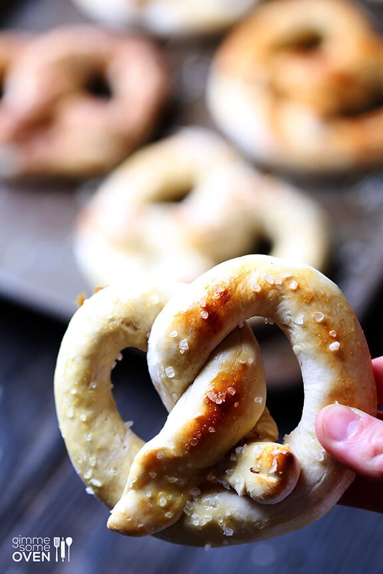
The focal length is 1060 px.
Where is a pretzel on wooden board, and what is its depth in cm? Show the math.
Pixel: (211, 401)
Edge pixels: (78, 473), (358, 321)
Span in the image = √((358 - 78)² + (473 - 321)²) = 319 px
Actual span ≈ 10.8 cm
Distance = focal length · actual span / span in the image = 1060 · 10.8 / 319 = 35.9 cm
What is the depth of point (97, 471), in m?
0.374
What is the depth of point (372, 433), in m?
0.358
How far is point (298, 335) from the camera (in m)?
0.358
